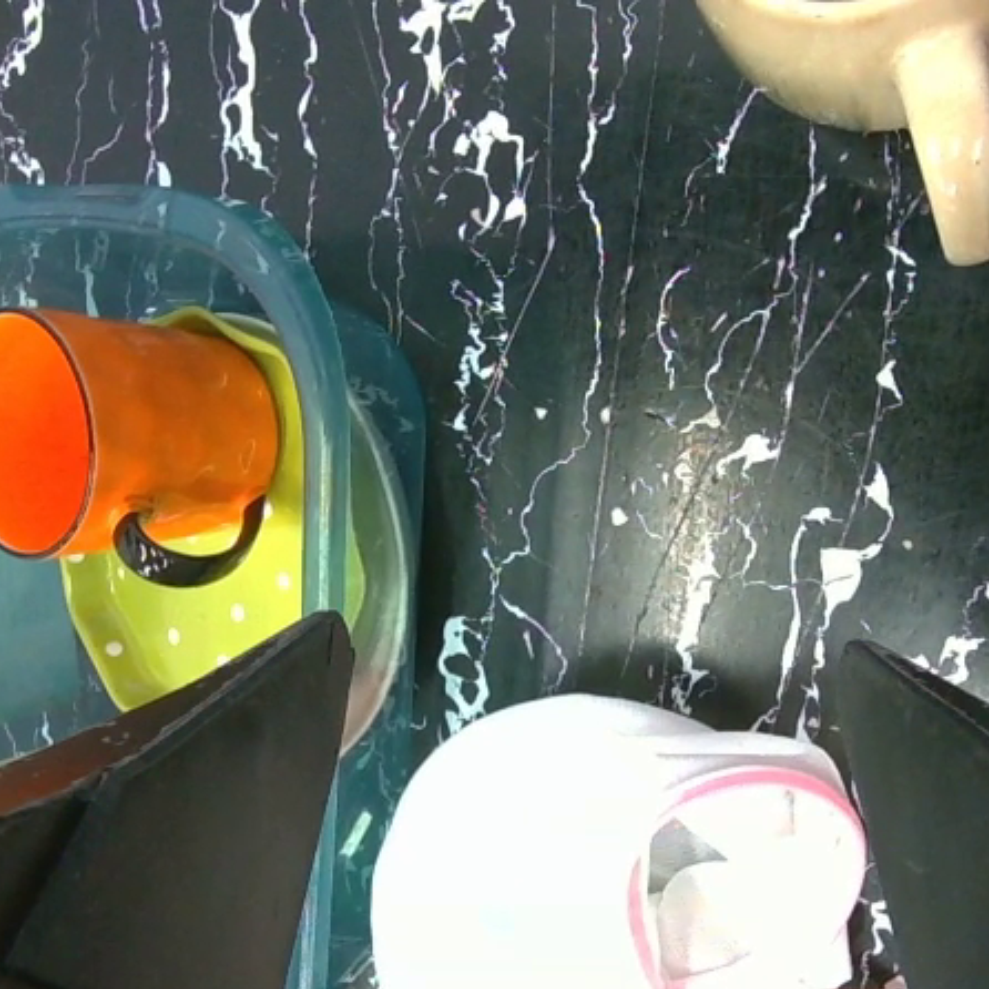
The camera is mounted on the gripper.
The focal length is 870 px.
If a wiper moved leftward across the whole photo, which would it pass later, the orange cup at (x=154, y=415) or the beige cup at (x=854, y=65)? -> the orange cup
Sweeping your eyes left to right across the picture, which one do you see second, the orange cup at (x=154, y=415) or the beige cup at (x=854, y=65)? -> the beige cup
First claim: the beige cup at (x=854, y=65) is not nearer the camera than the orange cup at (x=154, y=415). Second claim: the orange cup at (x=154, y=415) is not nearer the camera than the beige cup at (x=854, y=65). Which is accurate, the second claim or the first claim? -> the second claim
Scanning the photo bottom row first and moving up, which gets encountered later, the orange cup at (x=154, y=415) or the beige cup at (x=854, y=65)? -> the beige cup
